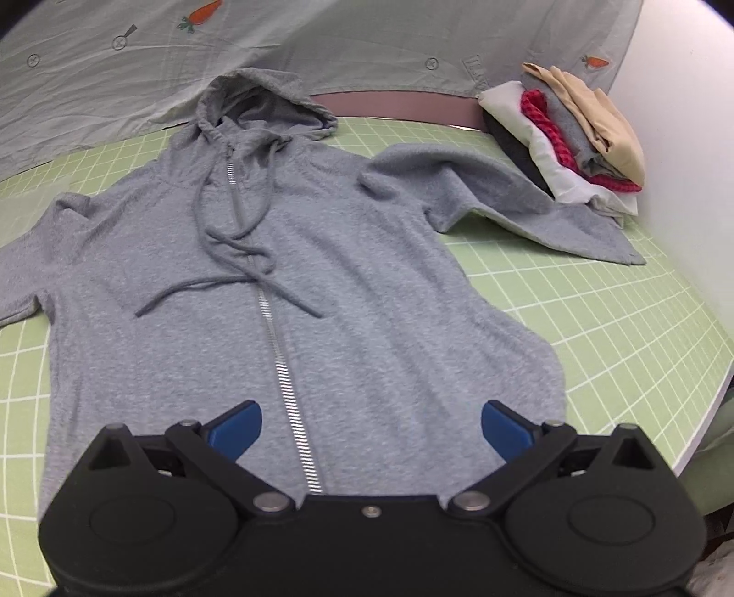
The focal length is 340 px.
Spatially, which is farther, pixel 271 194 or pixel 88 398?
pixel 271 194

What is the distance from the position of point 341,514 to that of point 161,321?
229 mm

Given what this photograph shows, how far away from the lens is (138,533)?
0.038m

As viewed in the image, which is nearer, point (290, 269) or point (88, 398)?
point (88, 398)

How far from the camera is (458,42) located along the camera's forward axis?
49.4cm

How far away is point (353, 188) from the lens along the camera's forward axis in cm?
37.0

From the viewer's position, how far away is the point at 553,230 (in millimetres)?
430

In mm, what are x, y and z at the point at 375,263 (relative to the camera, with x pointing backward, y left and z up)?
(-292, 0, 47)

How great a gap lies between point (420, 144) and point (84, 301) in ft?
1.258

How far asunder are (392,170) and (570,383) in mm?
295

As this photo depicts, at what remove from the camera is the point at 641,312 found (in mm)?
372

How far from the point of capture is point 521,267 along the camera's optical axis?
357mm

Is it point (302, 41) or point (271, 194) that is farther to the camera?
point (302, 41)

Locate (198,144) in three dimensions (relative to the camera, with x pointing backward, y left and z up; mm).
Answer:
(-377, 240, 236)

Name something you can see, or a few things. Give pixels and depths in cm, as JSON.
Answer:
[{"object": "green grid mat", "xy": [619, 331], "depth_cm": 33.3}, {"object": "zipper", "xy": [285, 367], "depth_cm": 21.9}, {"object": "grey zip hoodie", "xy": [320, 285], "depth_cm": 27.0}, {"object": "grey sheet", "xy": [320, 41], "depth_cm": 43.6}]

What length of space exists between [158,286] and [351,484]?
0.209m

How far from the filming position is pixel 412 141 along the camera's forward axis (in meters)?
0.523

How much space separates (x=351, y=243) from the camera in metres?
0.301
